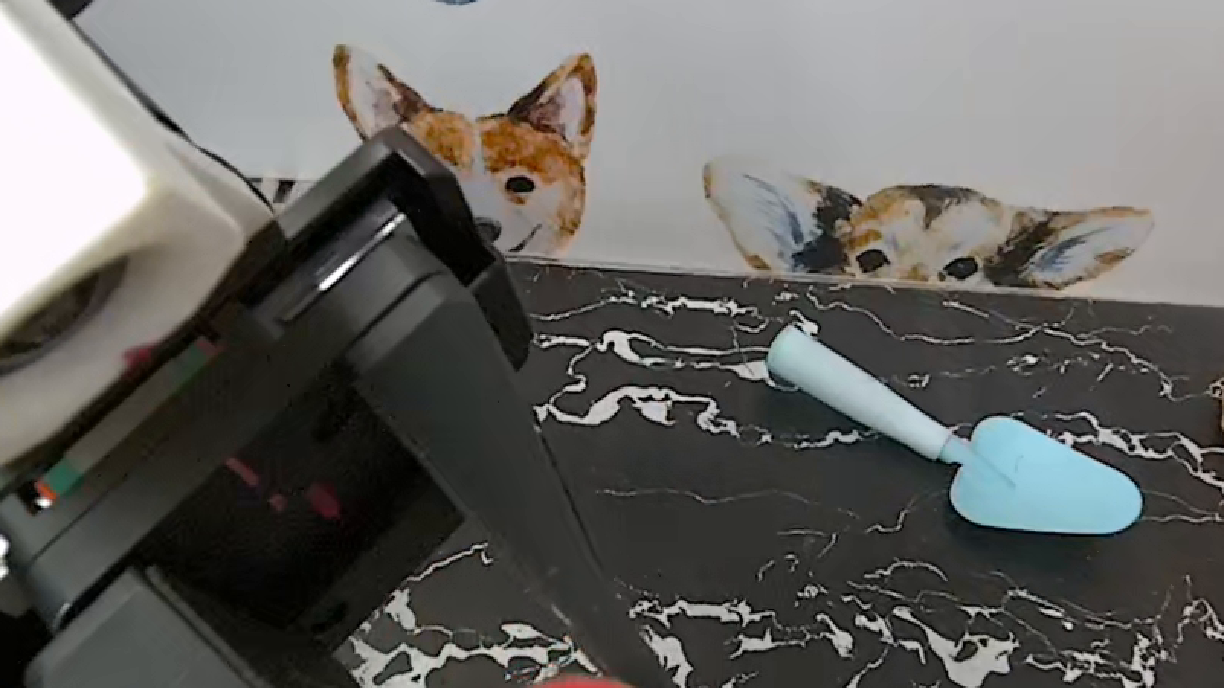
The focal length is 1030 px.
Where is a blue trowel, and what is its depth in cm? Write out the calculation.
Location: (1033, 484)
Edges: (767, 357), (1117, 532)
Size in the image = sqrt((1117 - 767)^2 + (532 - 357)^2) = 391 px
Actual size ≈ 19.2 cm
Distance from the camera = focal length * actual size / size in the image = 1030 * 19.2 / 391 = 50.6 cm
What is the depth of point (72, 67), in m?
0.08
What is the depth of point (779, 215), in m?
0.65
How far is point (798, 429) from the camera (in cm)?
54.2
